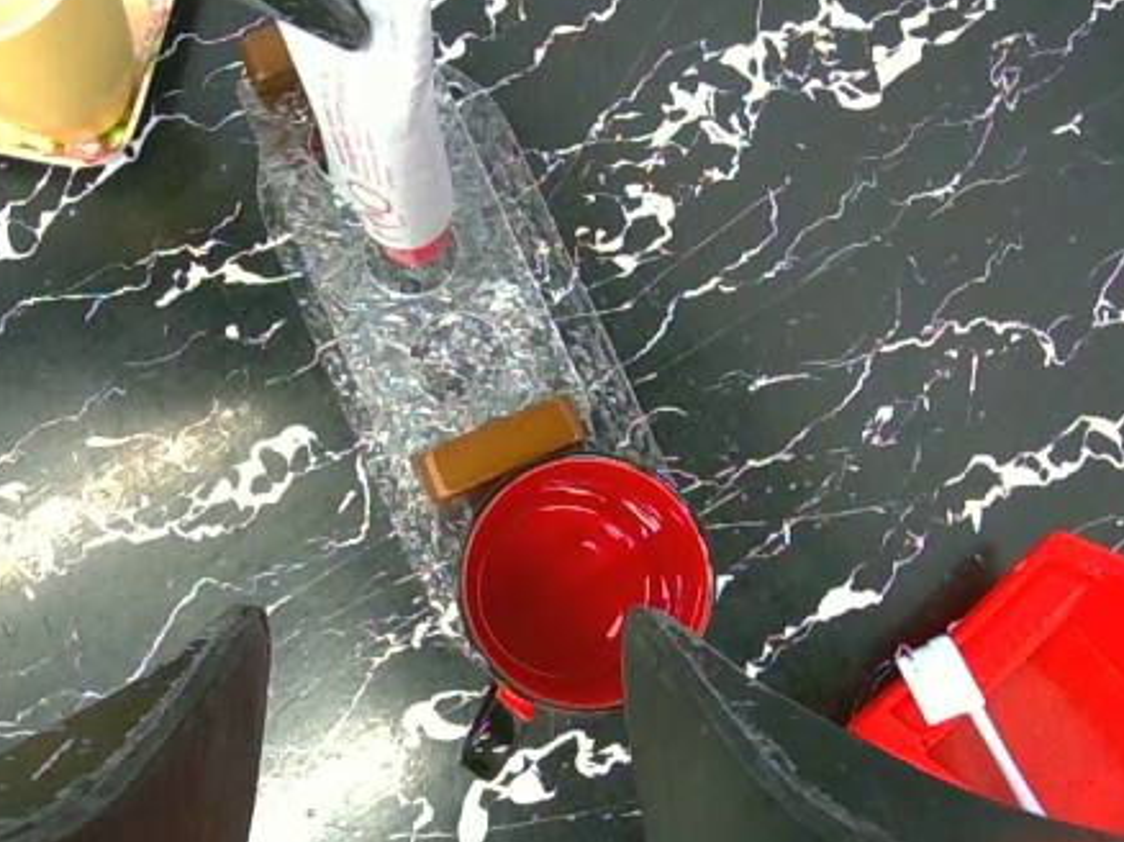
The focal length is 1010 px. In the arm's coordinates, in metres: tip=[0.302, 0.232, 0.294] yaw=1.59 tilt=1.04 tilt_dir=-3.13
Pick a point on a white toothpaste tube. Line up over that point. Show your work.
White toothpaste tube: at (368, 93)
Going straight down, the gripper lands at: (450, 664)
Offset right in the picture ≈ -0.019 m
Offset up in the picture ≈ 0.128 m
Picture right, in the arm's axes = (cos(yaw), sin(yaw)) = (cos(1.59), sin(1.59)) = (-0.019, 1.000)
Picture up, in the arm's axes = (-sin(yaw), cos(yaw)) = (-1.000, -0.019)
Move = offset right * picture right + offset up * picture up = -0.019 * (-0.019, 1.000) + 0.128 * (-1.000, -0.019) = (-0.128, -0.021) m
Target = tip + move = (0.302, 0.232) + (-0.128, -0.021) = (0.174, 0.211) m
Distance to move = sqrt((-0.128)^2 + (-0.021)^2) = 0.130 m
Lined up before moving (within 0.02 m)? 0.130 >= 0.02, so no
